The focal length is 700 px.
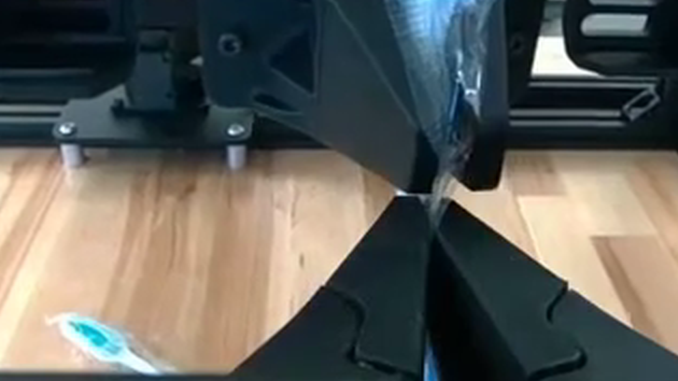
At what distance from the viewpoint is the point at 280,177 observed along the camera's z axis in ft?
1.47

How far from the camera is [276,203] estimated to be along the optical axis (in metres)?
0.43

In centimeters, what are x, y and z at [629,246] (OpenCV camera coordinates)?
(16.9, 3.2, 40.5)

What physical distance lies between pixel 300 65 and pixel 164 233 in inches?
11.25

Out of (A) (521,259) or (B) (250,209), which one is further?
(B) (250,209)

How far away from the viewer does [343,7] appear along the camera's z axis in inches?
4.24

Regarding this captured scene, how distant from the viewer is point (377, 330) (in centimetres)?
6.7

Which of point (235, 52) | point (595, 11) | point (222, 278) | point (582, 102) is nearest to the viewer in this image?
point (235, 52)

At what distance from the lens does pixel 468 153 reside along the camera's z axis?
0.09m

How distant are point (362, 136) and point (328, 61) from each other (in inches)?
0.64

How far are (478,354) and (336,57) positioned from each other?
55 millimetres

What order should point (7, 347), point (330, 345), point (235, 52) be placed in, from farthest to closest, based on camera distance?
1. point (7, 347)
2. point (235, 52)
3. point (330, 345)

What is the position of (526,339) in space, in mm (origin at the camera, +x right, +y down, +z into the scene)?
(17, 14, 66)

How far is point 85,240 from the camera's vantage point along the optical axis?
39.9 cm

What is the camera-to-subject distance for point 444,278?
8.8 cm

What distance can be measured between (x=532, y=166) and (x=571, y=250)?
82 mm

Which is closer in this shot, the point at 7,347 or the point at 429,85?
the point at 429,85

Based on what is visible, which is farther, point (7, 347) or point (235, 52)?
point (7, 347)

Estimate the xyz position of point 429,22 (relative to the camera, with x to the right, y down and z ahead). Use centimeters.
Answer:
(1.2, -2.2, 9.0)

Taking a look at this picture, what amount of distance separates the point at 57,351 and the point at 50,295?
0.126 ft

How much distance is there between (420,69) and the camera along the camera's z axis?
9.2 cm

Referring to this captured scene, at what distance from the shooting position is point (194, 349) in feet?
1.12

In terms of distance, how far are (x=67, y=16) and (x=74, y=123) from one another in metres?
0.30
